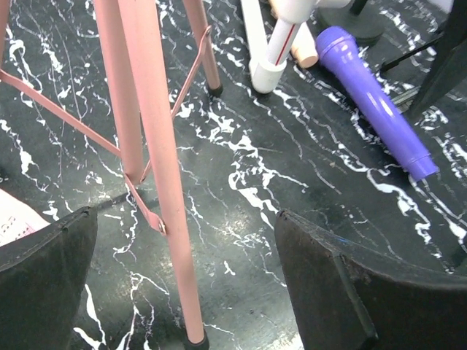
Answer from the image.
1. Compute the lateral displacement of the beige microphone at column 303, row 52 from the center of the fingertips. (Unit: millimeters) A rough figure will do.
160 millimeters to the right
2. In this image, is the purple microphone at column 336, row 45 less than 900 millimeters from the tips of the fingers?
yes
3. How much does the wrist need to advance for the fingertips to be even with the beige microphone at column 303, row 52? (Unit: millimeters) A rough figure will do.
328 millimeters
